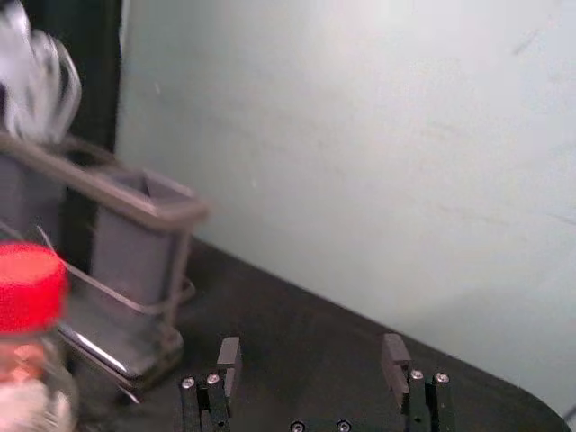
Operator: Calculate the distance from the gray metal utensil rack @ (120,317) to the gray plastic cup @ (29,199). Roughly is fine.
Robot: about 14 cm
